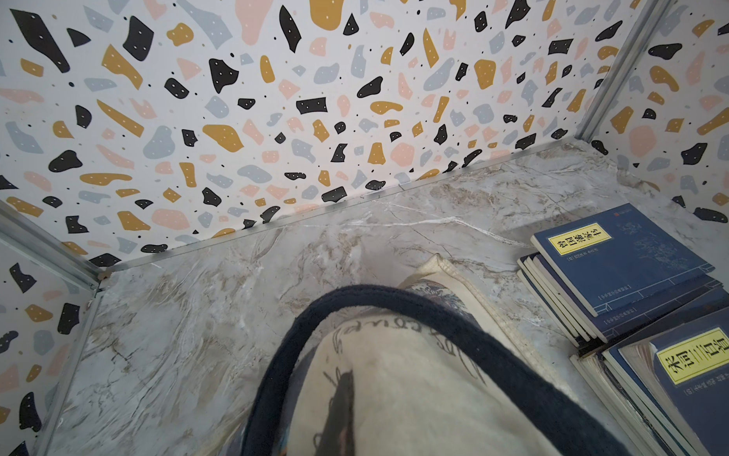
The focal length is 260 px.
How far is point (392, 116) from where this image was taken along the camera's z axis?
0.53 m

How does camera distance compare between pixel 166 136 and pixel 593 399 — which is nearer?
pixel 593 399

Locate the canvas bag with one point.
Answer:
(397, 399)

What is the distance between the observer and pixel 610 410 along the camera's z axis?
32.1 centimetres

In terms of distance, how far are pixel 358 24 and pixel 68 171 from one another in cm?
49.7

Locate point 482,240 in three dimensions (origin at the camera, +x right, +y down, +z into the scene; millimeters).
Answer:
(224, 24, 501)

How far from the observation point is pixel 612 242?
407mm

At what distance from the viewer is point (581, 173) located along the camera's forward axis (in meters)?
0.59

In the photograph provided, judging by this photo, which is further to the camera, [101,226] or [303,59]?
[101,226]

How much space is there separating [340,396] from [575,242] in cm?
46.7

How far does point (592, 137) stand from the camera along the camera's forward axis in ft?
2.29

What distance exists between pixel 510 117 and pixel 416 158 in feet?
0.76

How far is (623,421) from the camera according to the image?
0.31 meters

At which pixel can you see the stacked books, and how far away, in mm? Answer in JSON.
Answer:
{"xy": [624, 253], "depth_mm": 395}

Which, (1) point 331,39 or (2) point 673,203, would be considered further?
(2) point 673,203

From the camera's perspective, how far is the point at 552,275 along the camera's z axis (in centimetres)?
39.0

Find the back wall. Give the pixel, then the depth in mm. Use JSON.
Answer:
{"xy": [315, 95], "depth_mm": 459}

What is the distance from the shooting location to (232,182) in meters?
0.51

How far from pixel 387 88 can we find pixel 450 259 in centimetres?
31.4

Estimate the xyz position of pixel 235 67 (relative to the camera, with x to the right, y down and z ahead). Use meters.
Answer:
(-0.191, -0.221, 0.397)
